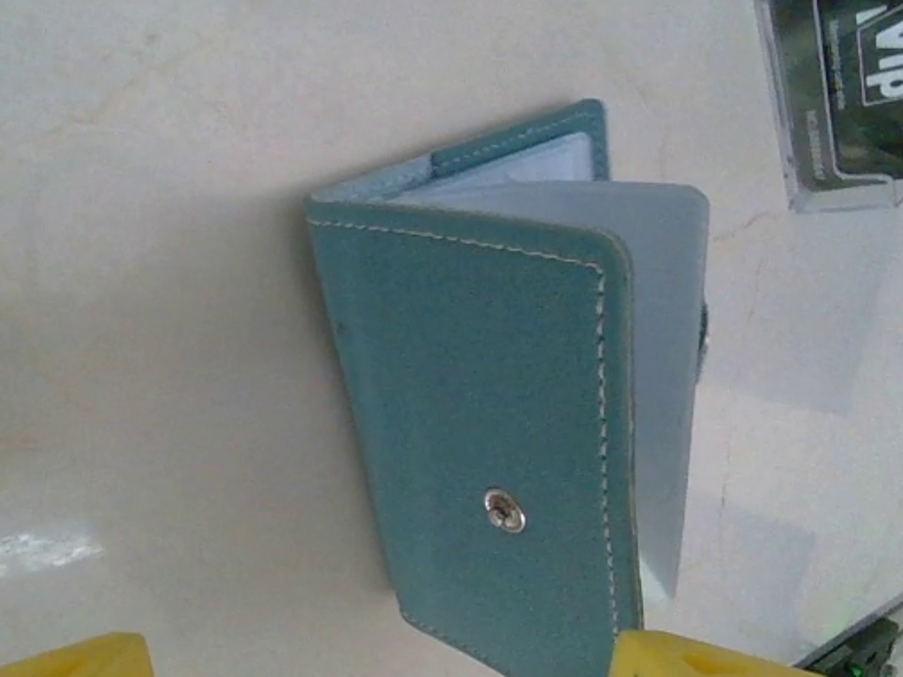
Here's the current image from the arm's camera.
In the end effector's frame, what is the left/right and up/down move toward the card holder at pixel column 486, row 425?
Right 0.7 inches / up 0.6 inches
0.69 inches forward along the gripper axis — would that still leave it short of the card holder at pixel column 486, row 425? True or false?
True
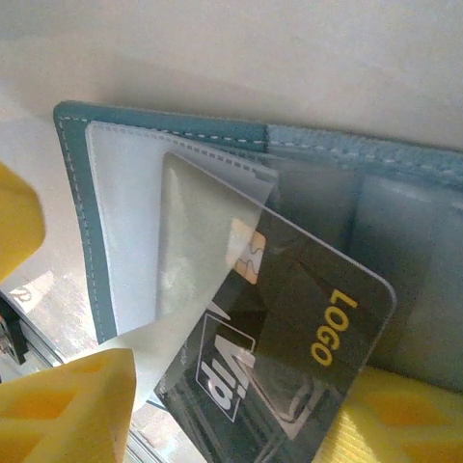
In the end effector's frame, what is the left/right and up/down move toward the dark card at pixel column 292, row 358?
Right 0.6 inches / up 0.7 inches
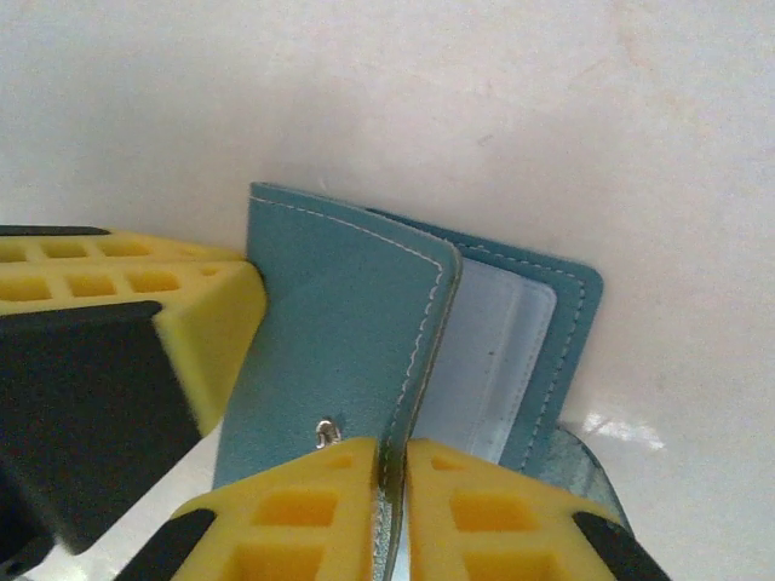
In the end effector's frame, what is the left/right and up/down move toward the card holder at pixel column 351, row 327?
Left 0.4 inches / up 0.5 inches
